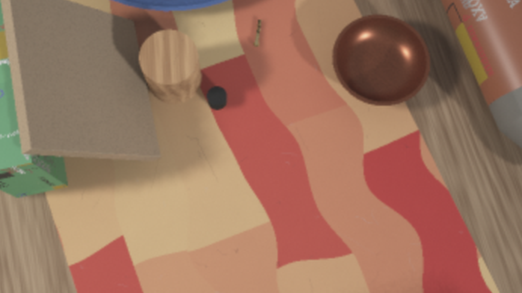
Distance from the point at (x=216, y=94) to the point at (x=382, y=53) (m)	0.148
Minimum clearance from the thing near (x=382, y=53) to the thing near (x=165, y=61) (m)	0.109
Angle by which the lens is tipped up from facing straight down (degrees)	15
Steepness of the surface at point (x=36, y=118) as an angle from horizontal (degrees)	51
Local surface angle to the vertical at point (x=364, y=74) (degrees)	90
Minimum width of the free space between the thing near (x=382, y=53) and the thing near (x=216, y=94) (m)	0.090
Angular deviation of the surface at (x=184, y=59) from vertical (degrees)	90
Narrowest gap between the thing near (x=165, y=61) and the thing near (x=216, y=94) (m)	0.011
